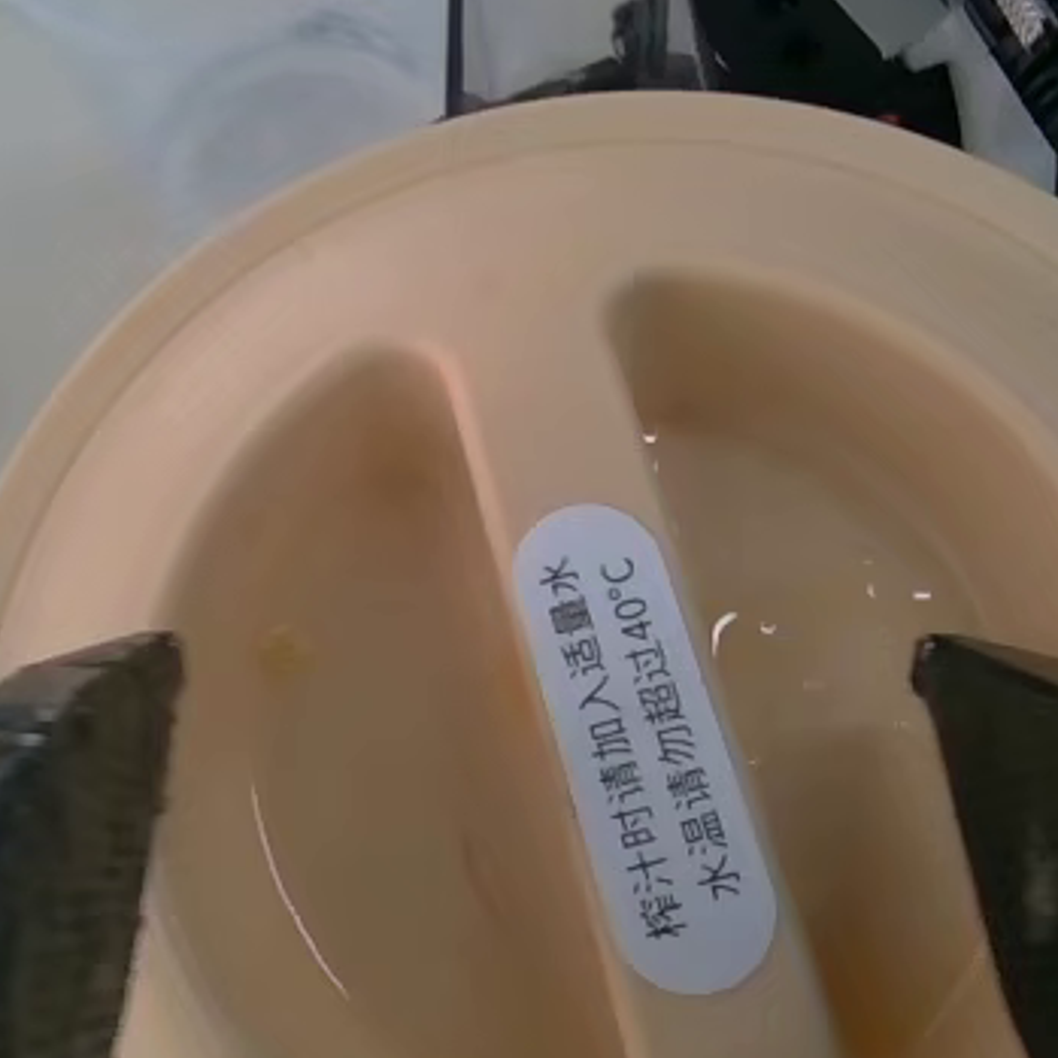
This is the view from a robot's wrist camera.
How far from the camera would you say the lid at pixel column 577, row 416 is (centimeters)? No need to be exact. Approximately 11 cm.
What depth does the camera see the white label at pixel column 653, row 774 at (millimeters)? Approximately 95 mm.
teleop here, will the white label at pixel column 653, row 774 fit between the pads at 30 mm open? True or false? True.
